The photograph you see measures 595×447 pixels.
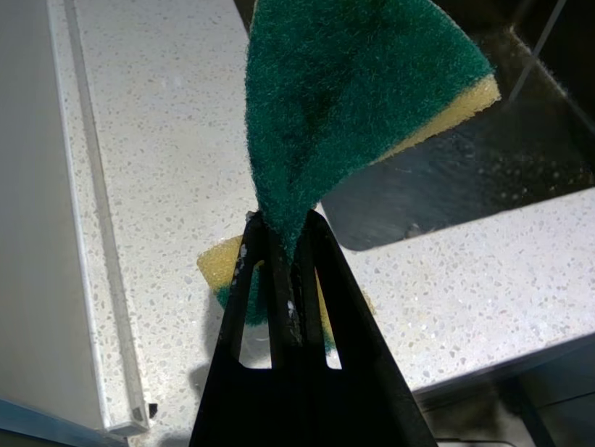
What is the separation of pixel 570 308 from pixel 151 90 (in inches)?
14.73

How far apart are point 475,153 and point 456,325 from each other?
1.420 ft

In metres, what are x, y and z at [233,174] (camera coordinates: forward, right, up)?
(0.386, -0.053, 0.040)

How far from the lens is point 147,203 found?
36.5 cm

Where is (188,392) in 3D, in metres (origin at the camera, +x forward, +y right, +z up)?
(0.299, -0.071, -0.110)

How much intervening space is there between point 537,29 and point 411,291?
2.145 feet

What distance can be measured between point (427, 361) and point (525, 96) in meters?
0.595

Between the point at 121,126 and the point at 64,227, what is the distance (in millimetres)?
149

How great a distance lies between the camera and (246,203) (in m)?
0.374

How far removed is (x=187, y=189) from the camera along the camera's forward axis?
0.375 metres

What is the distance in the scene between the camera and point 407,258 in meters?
0.359

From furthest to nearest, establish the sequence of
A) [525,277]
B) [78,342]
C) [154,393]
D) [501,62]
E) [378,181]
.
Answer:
[501,62]
[378,181]
[525,277]
[154,393]
[78,342]

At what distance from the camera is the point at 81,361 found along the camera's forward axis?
238 millimetres

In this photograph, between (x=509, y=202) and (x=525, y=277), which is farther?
(x=509, y=202)

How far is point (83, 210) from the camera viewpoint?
1.018 feet

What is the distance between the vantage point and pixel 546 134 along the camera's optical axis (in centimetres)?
73.5

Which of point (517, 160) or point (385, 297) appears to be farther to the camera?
point (517, 160)

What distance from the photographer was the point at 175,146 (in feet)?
1.289

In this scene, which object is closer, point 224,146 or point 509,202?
point 224,146

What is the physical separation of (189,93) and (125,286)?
0.616 ft

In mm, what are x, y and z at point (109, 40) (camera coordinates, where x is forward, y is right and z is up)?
(445, -182, 176)

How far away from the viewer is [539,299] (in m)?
0.350

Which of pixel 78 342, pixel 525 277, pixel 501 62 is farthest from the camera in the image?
pixel 501 62
